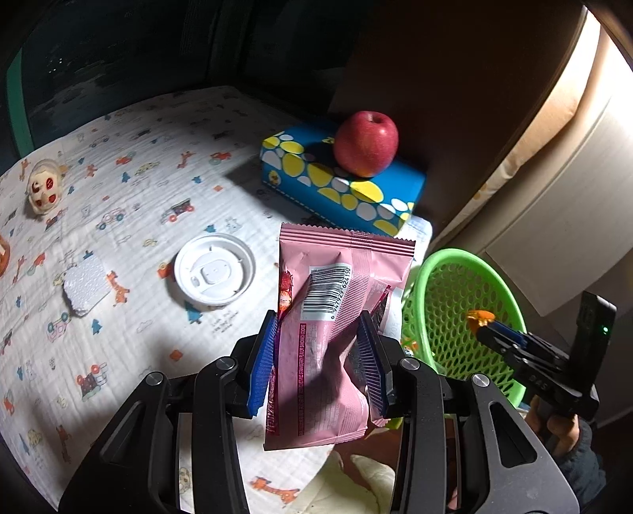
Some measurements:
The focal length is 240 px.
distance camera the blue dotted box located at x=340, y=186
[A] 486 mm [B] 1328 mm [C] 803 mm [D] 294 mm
[D]
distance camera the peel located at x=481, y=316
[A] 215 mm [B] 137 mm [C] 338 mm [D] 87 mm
[A]
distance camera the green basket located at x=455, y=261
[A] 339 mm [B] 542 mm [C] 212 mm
[A]
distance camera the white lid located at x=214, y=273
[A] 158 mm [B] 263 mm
[B]
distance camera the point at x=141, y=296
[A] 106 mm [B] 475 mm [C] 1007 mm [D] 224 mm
[D]
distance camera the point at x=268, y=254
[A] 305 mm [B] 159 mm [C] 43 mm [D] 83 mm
[A]
